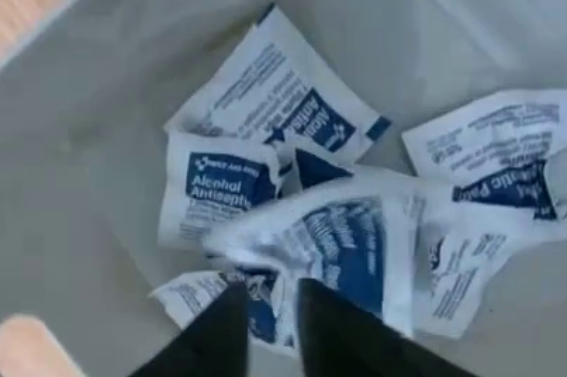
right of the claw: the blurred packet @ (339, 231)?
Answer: Yes
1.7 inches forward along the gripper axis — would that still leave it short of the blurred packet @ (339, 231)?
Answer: No
